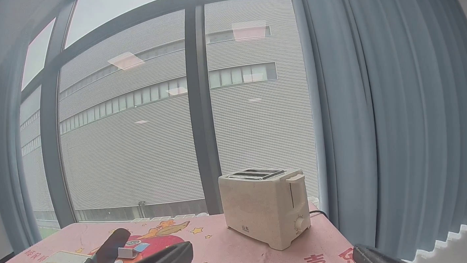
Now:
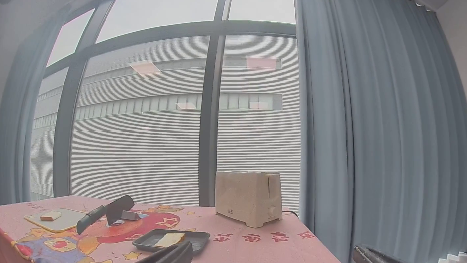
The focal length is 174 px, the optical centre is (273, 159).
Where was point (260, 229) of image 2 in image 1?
[288, 252]
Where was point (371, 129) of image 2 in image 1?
[392, 93]
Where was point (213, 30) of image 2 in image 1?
[188, 1]
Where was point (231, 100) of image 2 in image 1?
[223, 76]
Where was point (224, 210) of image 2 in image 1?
[238, 226]
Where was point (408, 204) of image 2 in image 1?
[433, 174]
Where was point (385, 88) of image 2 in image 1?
[401, 44]
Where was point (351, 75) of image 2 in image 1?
[362, 31]
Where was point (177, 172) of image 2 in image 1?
[176, 173]
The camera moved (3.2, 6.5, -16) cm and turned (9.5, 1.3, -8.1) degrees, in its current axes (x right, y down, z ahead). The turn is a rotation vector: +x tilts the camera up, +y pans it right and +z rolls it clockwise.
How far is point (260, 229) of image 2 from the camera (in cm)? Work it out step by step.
Match in image 1: (288, 252)
Lens distortion: too large to triangulate
Depth ≈ 48.4 cm
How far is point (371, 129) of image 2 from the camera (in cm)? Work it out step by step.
Match in image 1: (392, 93)
Lens distortion: too large to triangulate
Depth ≈ 100.3 cm
